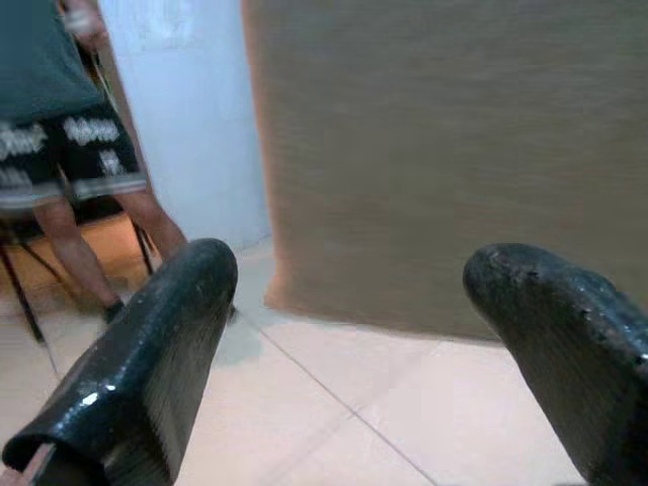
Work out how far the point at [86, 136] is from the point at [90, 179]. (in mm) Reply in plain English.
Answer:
The point at [90, 179] lies at a distance from the point at [86, 136] of about 115 millimeters.
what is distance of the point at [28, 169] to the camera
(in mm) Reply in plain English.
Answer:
The point at [28, 169] lies at roughly 1037 millimeters from the camera.
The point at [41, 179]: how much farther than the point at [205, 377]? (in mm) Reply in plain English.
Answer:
How much farther the point at [41, 179] is than the point at [205, 377] from the camera: 972 millimeters.
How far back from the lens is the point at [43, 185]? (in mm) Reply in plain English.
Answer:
The point at [43, 185] lies at roughly 1064 millimeters from the camera.
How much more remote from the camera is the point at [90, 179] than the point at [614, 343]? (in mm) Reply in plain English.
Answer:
From the viewpoint, the point at [90, 179] is farther than the point at [614, 343] by approximately 1020 millimeters.
